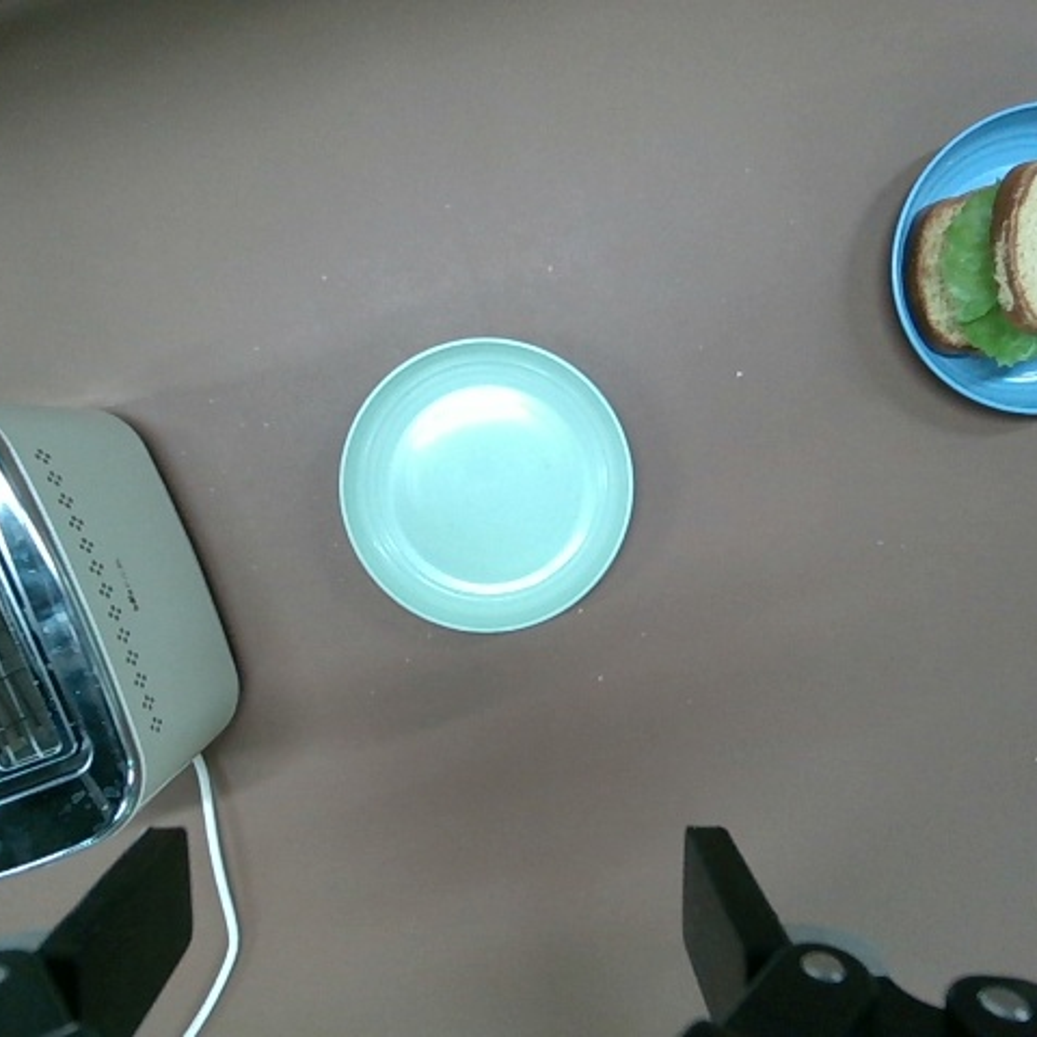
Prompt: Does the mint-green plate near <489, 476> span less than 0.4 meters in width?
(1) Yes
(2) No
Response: 1

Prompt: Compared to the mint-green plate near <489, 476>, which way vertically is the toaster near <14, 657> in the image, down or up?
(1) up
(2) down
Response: 2

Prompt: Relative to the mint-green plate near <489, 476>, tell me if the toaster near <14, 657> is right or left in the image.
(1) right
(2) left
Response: 2

